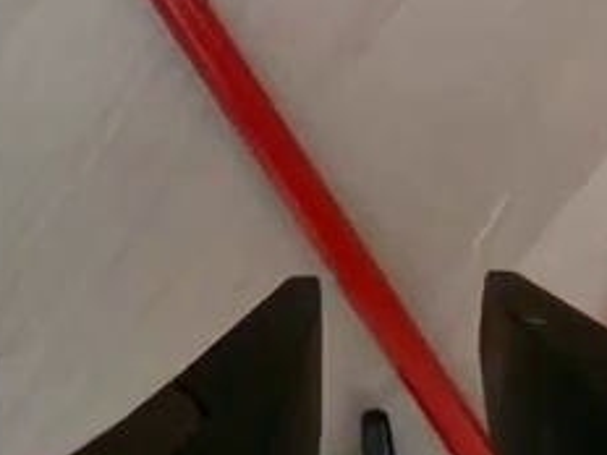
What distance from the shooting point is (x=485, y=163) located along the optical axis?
14.7cm

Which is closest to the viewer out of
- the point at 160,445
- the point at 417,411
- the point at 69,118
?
the point at 160,445

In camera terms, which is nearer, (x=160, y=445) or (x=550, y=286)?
(x=160, y=445)

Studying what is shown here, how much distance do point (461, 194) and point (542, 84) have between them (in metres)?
0.024

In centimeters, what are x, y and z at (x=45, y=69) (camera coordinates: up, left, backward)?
(2.5, 4.1, -13.3)

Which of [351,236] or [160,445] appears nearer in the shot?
[160,445]

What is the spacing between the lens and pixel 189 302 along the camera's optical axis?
0.145 metres

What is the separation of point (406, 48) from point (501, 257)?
0.134 ft

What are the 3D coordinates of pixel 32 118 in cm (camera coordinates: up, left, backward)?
(1.7, 4.3, -13.5)

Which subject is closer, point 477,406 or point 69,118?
point 69,118

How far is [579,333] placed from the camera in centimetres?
8.5

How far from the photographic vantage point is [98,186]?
13.9 cm

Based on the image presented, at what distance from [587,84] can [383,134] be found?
37 millimetres

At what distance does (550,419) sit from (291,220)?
73 millimetres

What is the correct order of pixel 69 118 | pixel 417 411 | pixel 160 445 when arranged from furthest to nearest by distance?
pixel 417 411
pixel 69 118
pixel 160 445

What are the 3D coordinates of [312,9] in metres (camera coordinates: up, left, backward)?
(0.036, -0.001, -0.137)

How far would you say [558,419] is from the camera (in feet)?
0.248

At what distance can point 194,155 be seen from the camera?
140mm

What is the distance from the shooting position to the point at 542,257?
0.152 metres

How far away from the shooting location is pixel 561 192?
0.150m

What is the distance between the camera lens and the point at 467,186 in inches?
5.79

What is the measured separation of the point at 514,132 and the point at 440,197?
0.017 metres
